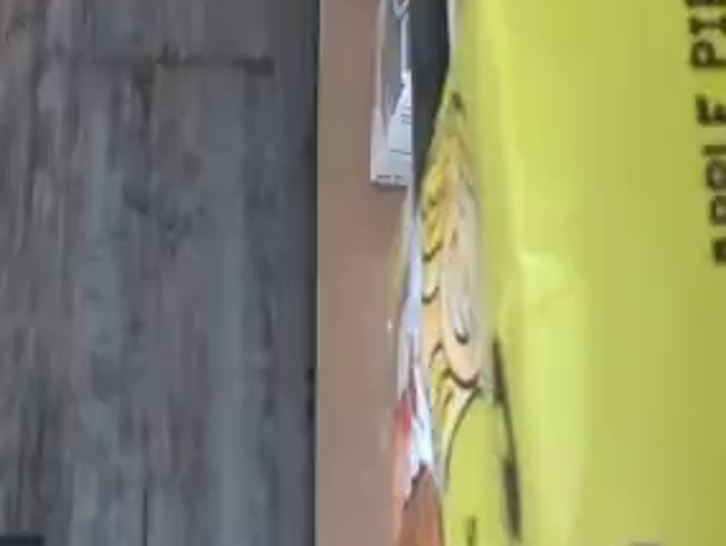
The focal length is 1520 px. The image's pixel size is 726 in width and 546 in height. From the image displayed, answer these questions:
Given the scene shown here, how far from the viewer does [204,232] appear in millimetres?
1077

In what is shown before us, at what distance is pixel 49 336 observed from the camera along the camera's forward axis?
1.044m

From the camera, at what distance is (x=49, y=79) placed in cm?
110.6

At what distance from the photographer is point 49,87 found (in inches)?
43.44

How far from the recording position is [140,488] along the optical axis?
1015mm

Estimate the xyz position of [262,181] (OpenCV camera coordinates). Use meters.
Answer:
(-0.072, -0.065, 1.093)

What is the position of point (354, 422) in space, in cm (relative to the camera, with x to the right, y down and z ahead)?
(-0.6, 9.4, 96.7)

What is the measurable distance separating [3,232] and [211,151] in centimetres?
15.7

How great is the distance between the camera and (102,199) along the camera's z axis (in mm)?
1079

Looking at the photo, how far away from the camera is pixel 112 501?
101.1 centimetres

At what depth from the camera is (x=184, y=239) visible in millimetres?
1074

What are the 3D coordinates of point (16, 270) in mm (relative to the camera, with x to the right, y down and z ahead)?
(-239, -2, 1057)

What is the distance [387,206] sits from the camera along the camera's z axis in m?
1.017

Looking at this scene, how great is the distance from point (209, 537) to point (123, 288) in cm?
18.1
